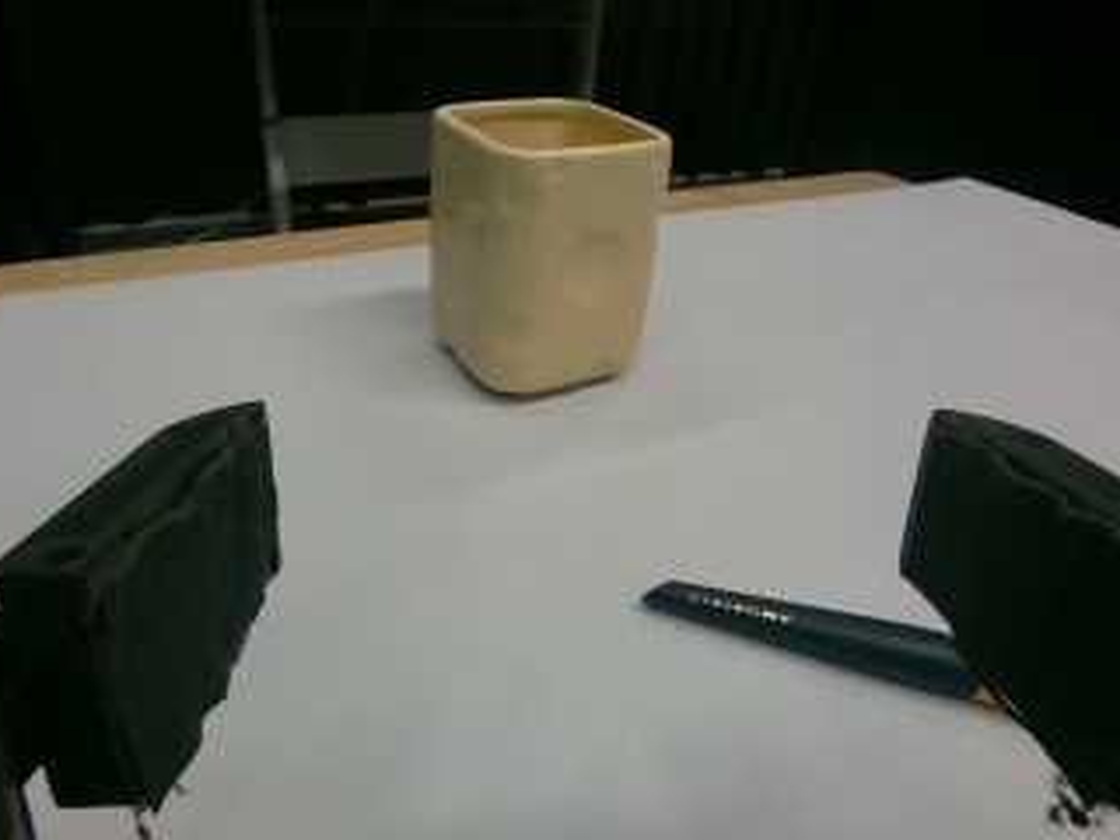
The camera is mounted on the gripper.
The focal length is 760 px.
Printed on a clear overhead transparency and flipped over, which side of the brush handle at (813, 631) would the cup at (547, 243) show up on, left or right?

right

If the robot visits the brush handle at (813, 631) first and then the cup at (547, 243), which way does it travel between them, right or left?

left

